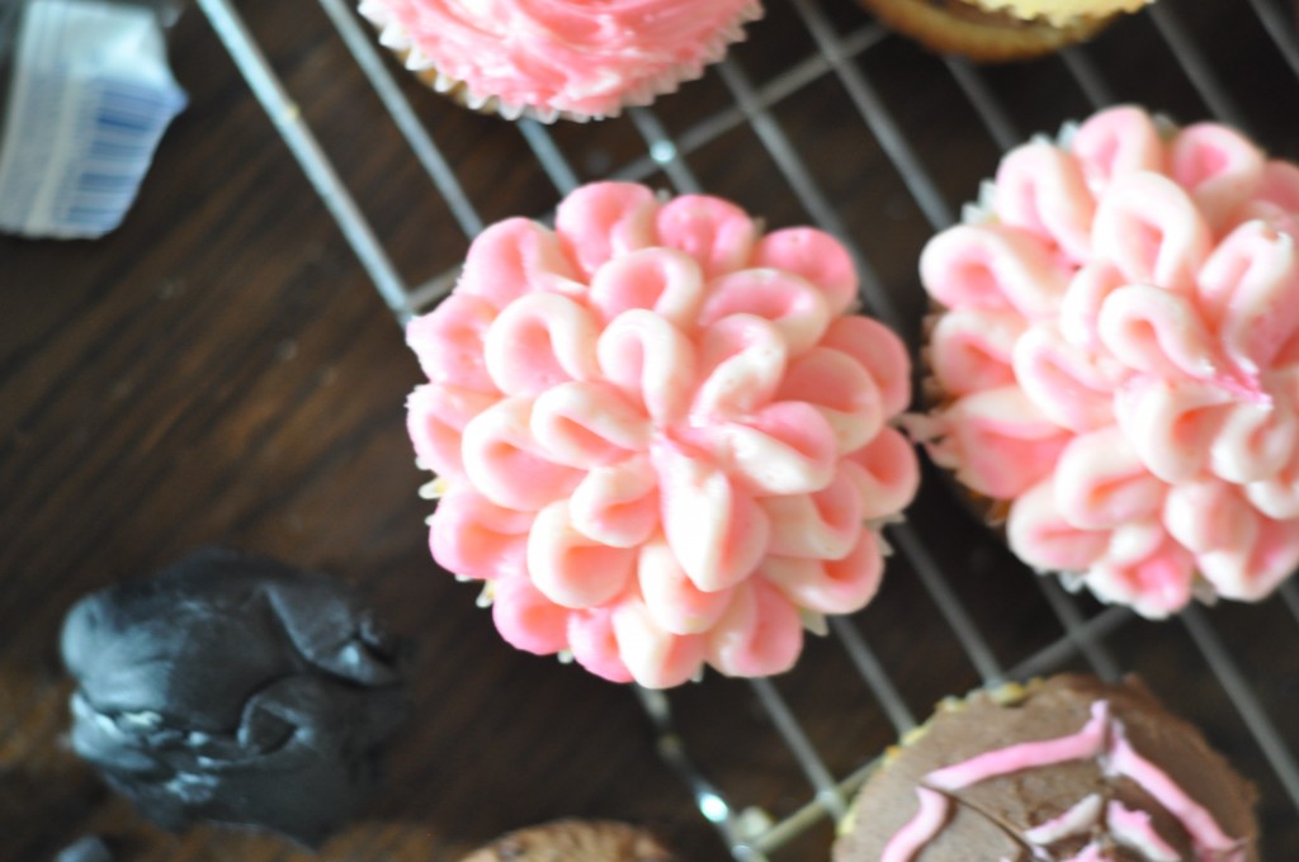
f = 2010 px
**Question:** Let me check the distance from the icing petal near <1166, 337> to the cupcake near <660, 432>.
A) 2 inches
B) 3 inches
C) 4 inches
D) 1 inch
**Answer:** B) 3 inches

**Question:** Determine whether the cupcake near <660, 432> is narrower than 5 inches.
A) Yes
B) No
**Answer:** A) Yes

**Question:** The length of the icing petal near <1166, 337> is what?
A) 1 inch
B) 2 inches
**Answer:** A) 1 inch

